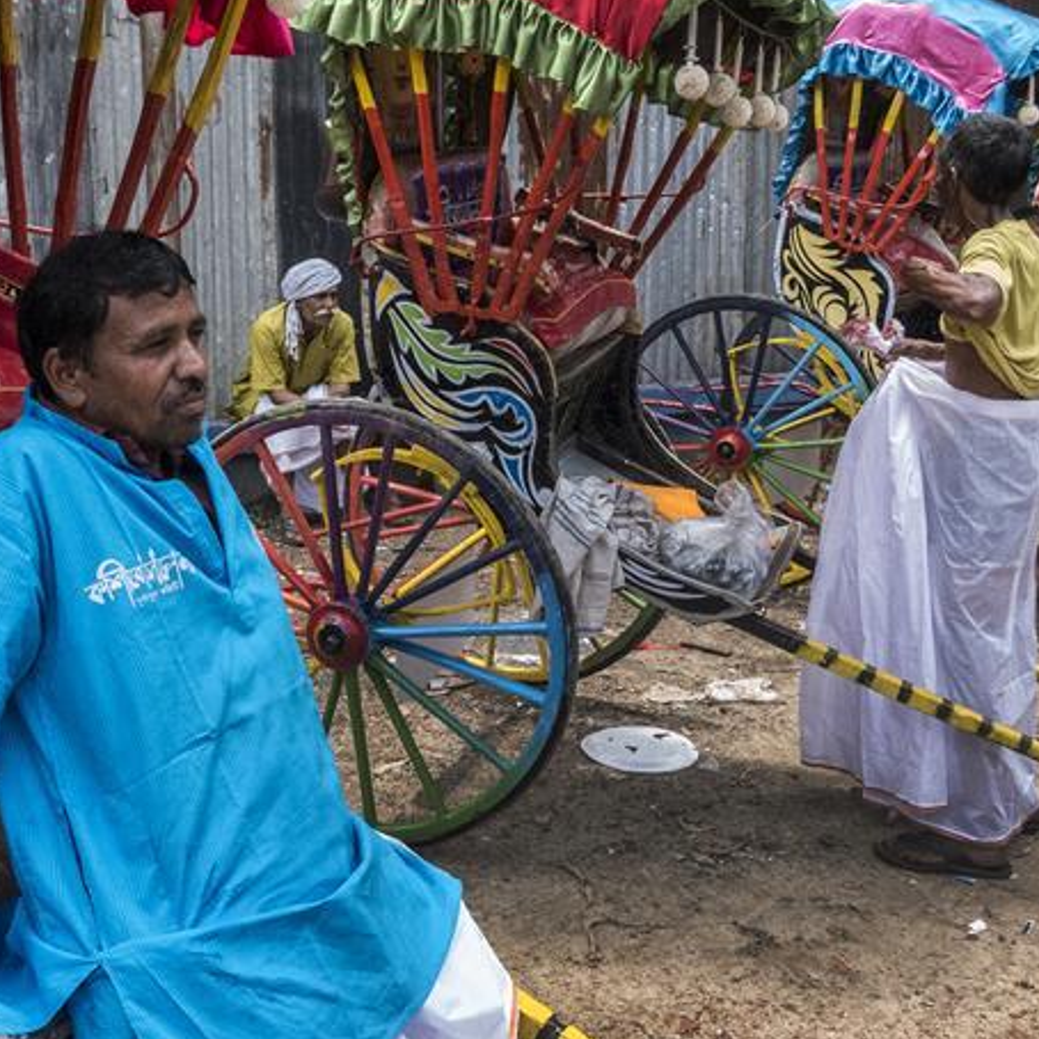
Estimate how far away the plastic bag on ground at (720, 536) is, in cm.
373.2
